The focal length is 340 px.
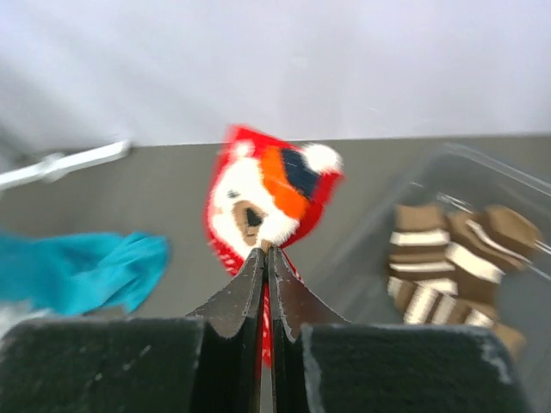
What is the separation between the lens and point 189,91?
571mm

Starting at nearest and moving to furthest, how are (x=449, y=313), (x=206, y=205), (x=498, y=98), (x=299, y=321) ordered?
1. (x=299, y=321)
2. (x=449, y=313)
3. (x=498, y=98)
4. (x=206, y=205)

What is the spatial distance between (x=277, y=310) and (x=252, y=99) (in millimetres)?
525

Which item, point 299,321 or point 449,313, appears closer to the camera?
point 299,321

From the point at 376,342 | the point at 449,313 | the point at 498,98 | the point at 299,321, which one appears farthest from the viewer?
the point at 498,98

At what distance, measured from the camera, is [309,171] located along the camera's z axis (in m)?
0.139

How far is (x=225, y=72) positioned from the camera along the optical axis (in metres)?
0.524

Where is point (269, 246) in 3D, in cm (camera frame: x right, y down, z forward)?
(-0.2, 1.6, 14.2)

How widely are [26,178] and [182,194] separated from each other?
413 millimetres

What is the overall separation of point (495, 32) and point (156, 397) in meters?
0.517

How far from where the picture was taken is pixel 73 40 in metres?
0.521

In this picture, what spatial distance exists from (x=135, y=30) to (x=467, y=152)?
49.5 centimetres

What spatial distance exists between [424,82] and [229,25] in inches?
11.25

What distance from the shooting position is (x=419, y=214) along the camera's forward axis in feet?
1.461

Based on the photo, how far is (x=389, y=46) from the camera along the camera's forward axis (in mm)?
443

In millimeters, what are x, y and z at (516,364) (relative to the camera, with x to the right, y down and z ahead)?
(273, 175, 377)

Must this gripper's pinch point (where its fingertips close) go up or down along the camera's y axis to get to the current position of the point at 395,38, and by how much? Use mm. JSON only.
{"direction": "up", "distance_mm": 241}

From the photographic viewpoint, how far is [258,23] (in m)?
0.446

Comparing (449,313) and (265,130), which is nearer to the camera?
(449,313)

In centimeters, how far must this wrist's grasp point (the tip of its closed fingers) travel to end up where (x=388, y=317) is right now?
35.0

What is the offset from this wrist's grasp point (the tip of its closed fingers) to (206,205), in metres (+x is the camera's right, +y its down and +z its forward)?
(-0.120, -0.028, 0.456)

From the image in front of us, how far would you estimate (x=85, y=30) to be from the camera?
500 mm

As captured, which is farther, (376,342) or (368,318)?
(368,318)

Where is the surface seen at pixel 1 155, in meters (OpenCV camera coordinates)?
(-0.671, -0.133, 0.816)

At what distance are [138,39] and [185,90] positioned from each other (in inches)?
4.08

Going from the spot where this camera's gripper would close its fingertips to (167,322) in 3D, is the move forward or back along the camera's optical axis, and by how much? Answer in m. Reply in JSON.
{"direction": "back", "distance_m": 0.114}

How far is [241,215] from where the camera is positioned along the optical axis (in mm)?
155
